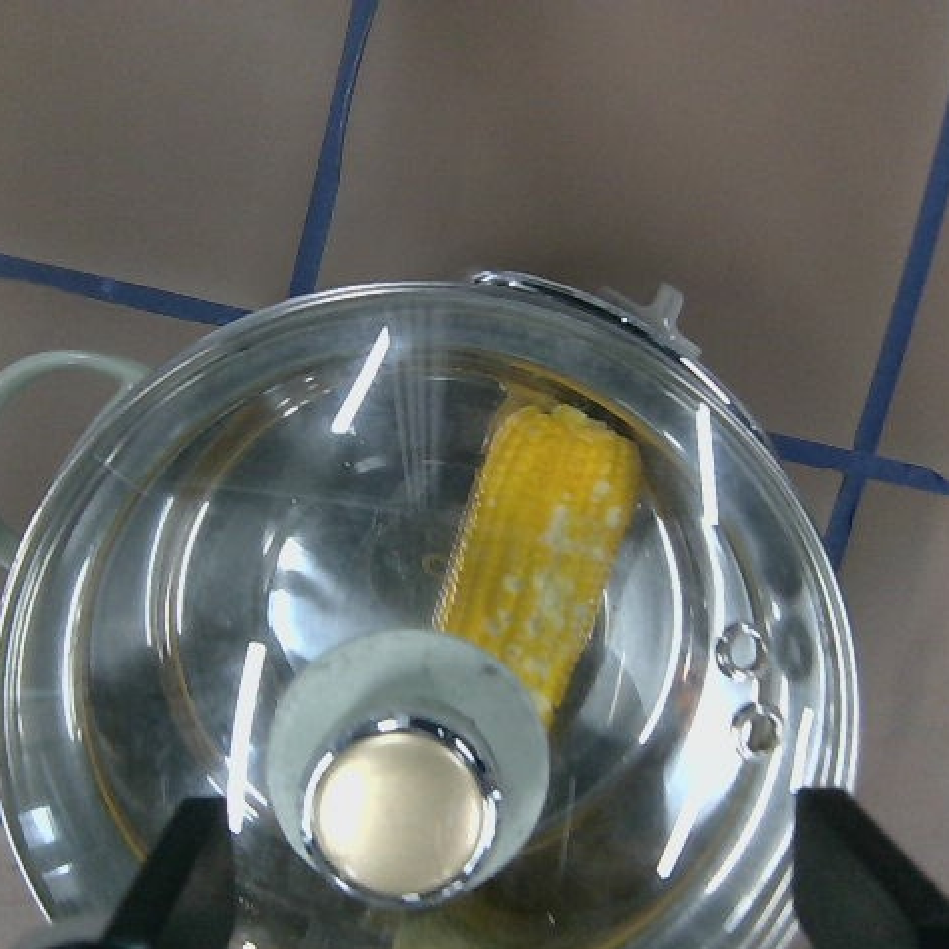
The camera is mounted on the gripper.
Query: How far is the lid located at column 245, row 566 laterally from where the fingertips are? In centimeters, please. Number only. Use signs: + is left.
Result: 8.3
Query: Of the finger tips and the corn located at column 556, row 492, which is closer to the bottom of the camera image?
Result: the finger tips
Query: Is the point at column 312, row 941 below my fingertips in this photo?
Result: yes
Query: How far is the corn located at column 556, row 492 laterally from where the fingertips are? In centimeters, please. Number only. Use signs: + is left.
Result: -2.5
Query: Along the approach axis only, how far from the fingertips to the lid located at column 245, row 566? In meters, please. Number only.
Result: 0.180
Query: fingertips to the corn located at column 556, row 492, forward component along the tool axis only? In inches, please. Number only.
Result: 5.3
